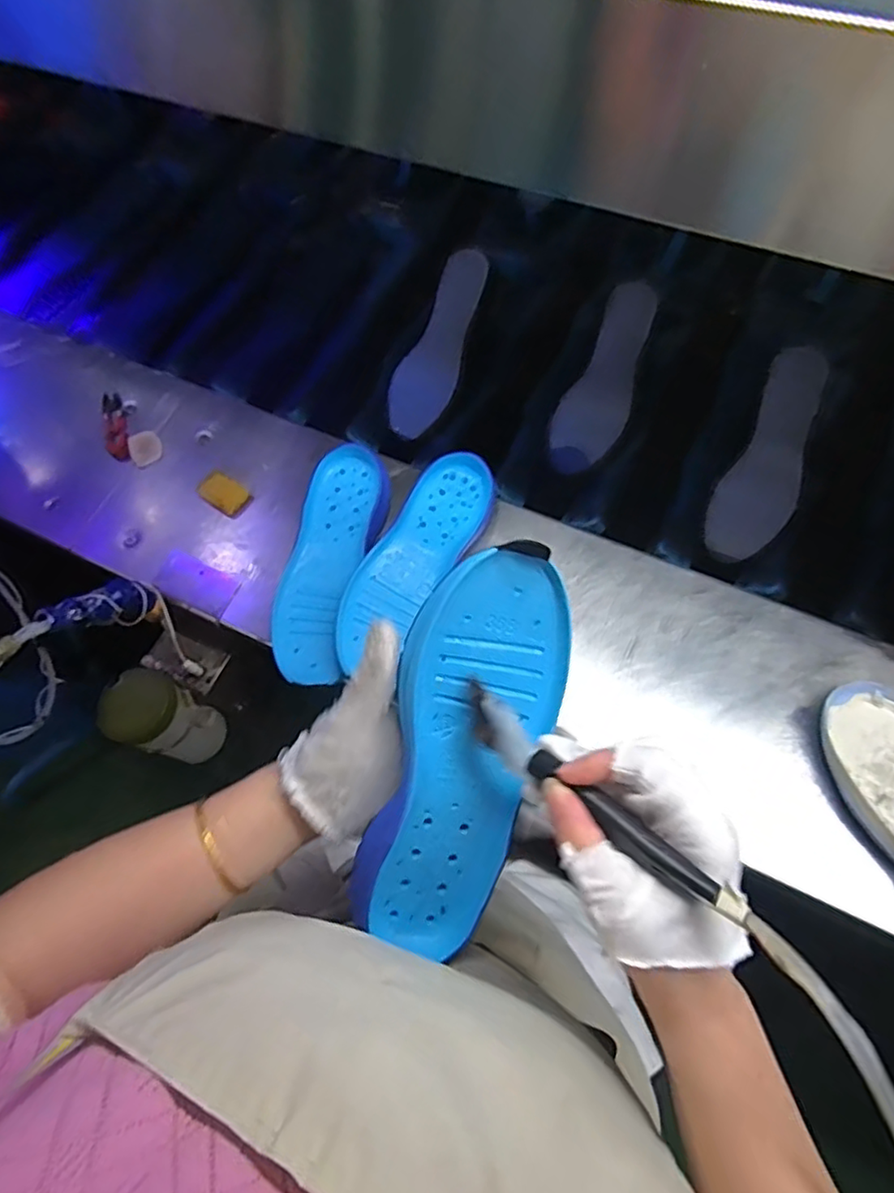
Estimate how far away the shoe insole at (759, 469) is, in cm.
64.7
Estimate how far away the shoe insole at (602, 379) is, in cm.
70.6
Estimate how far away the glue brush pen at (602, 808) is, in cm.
30.7
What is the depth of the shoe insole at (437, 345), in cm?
74.0
